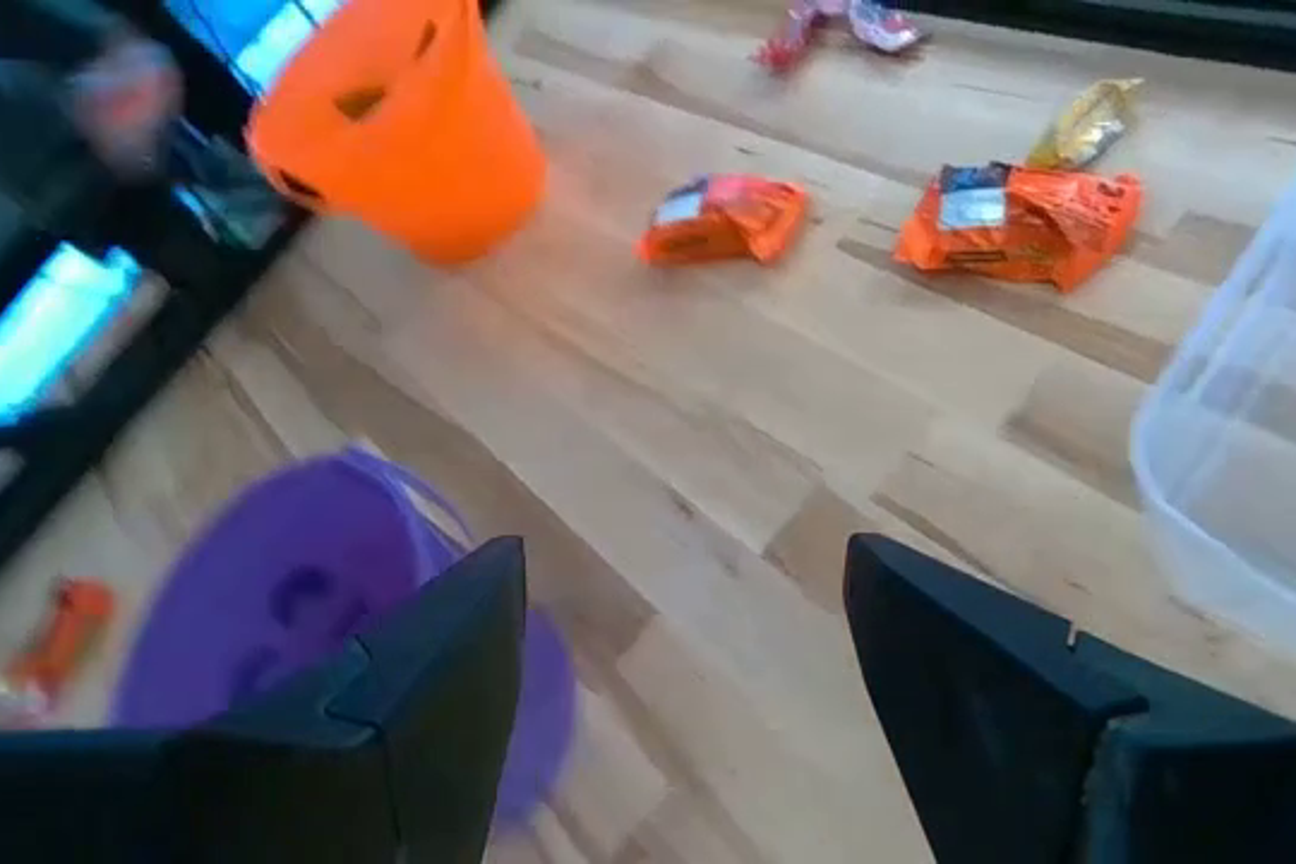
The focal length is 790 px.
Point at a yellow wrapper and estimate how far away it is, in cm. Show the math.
Position in the image: (1095, 118)
Endpoints: (1047, 168), (1135, 80)
Size in pixels = sqrt((1135 - 1047)**2 + (168 - 80)**2) = 124 px
Physical size ~ 4.8 cm
Distance from the camera = focal length * physical size / size in pixels = 790 * 4.8 / 124 = 30.6 cm
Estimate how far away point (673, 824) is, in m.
0.283
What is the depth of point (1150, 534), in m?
0.254
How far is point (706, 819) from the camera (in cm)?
27.9
